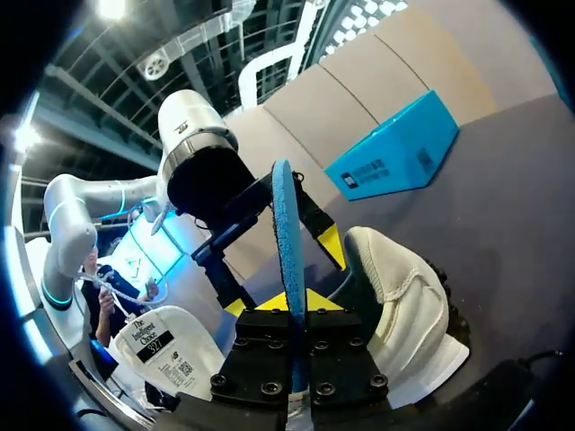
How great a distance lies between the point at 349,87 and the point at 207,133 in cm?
210.2

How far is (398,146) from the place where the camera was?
0.305 meters

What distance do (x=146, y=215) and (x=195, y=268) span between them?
1342mm

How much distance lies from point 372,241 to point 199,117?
0.789ft

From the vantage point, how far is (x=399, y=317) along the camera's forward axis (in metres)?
0.073

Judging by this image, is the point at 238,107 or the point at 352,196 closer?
the point at 352,196

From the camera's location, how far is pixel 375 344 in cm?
7.4

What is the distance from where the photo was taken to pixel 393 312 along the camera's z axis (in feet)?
0.245

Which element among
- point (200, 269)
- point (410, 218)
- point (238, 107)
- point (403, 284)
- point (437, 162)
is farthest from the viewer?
point (238, 107)

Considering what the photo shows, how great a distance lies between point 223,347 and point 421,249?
1.538ft

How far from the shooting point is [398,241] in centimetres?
26.0

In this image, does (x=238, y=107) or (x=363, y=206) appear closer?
(x=363, y=206)

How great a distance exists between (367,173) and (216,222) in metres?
0.396

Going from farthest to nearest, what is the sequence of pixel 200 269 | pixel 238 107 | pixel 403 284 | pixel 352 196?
pixel 238 107 → pixel 200 269 → pixel 352 196 → pixel 403 284

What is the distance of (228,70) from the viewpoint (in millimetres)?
3749

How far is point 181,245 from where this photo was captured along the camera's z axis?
164.3cm

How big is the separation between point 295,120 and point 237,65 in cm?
392.9

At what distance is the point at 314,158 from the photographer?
191.2 centimetres

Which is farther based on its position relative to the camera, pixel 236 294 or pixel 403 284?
pixel 236 294

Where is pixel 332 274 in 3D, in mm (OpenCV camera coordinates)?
(60, 98, 334)

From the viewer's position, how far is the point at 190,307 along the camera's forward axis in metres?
1.598

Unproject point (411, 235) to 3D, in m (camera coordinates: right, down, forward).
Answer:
(0.166, 0.022, 0.248)

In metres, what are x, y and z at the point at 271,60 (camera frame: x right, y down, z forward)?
(-0.760, -4.295, 3.672)
